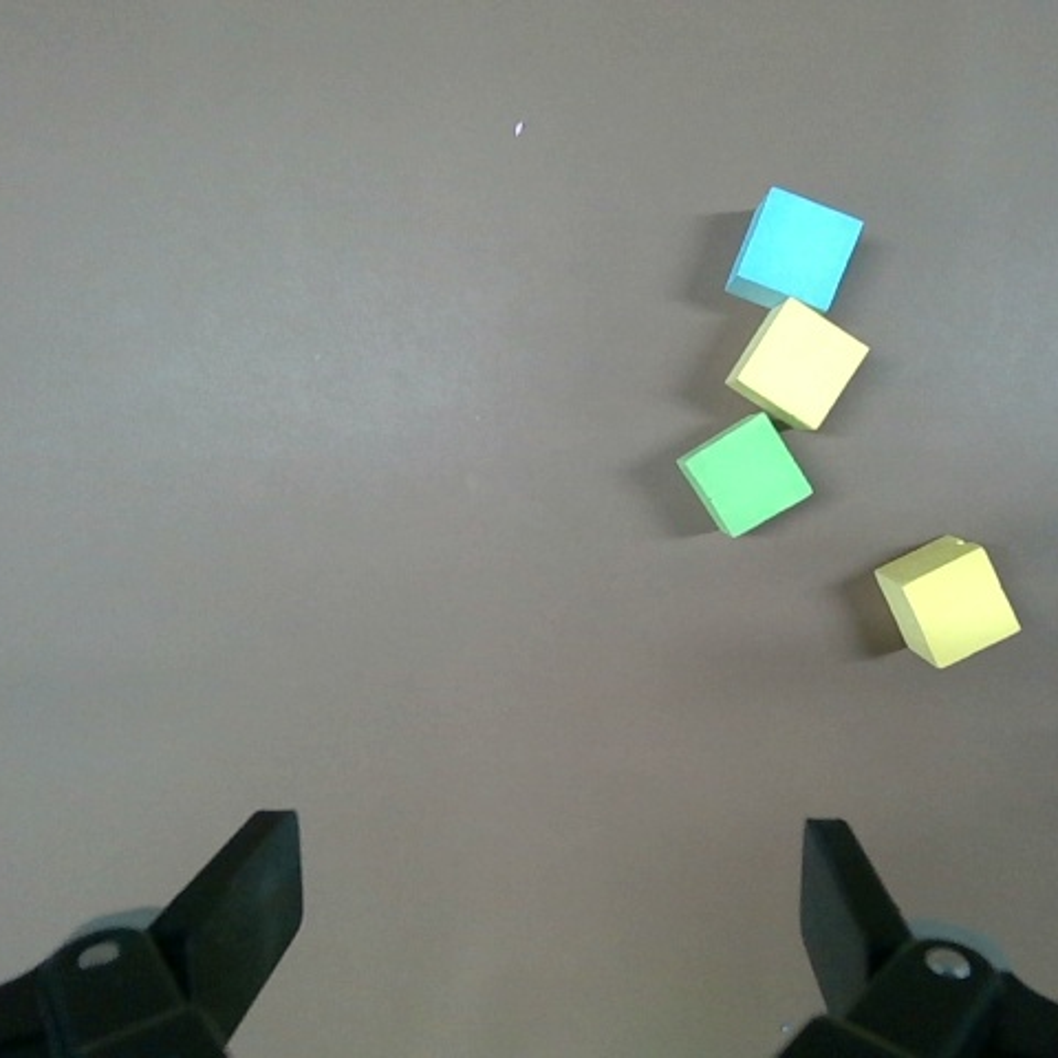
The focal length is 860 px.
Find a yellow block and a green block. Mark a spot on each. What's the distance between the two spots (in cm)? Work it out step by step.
Yellow block: at (799, 364), depth ≈ 53.2 cm
Green block: at (743, 474), depth ≈ 54.2 cm
Gap across the image ≈ 7.5 cm
Depth gap = 54.2 - 53.2 = 1.0 cm
Straight-line distance = √(gap across the image² + depth gap²) = √(7.5² + 1.0²) = 7.6 cm
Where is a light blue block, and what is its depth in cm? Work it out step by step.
Location: (799, 247)
Opposite edges: (774, 305), (815, 203)
Size in pixels = √((815 - 774)² + (305 - 203)²) = 110 px
True size ≈ 6.5 cm
Depth = focal length · true size / size in pixels = 860 · 6.5 / 110 = 50.8 cm
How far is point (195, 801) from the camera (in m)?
0.632
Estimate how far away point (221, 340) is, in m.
0.593
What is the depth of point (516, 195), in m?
0.582
